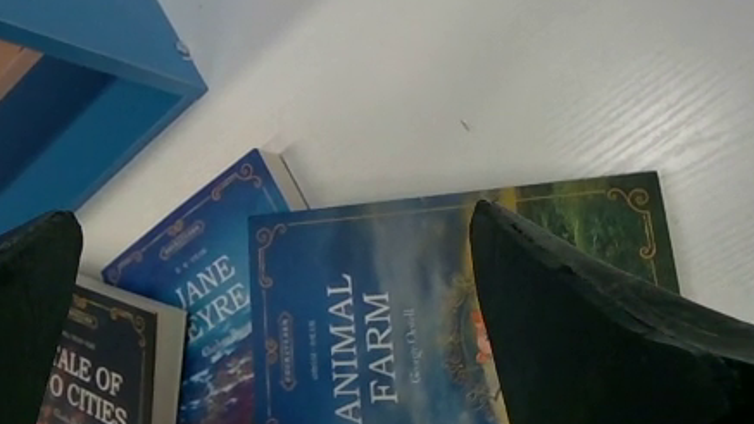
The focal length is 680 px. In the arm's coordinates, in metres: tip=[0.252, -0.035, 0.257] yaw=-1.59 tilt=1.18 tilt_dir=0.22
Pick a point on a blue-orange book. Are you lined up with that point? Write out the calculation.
Blue-orange book: pixel (380, 405)
Where the gripper would land if it went straight down: (511, 261)
Gap right in the picture ≈ -0.057 m
Gap up in the picture ≈ -0.066 m
Picture right, in the arm's axes = (cos(yaw), sin(yaw)) = (cos(-1.59), sin(-1.59)) = (-0.019, -1.000)
Picture up, in the arm's axes = (-sin(yaw), cos(yaw)) = (1.000, -0.019)
Move = gap right × picture right + gap up × picture up = -0.057 × (-0.019, -1.000) + (-0.066) × (1.000, -0.019) = (-0.065, 0.058) m
Target = tip + move = (0.252, -0.035) + (-0.065, 0.058) = (0.187, 0.023) m
Distance to move = √((-0.065)² + 0.058²) = 0.087 m
Lined up (within 0.02 m)? 0.087 ≥ 0.02, so no
